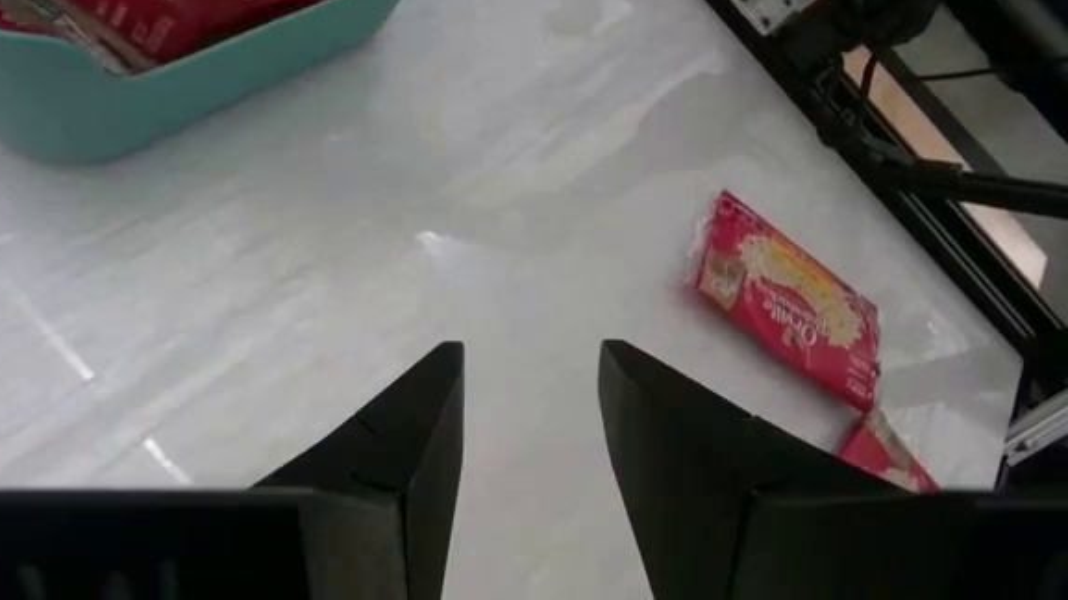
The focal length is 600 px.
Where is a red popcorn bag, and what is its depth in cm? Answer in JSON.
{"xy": [778, 293], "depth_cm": 42.2}
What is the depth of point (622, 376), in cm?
9.3
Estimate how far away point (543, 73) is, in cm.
43.1
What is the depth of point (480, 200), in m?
0.369
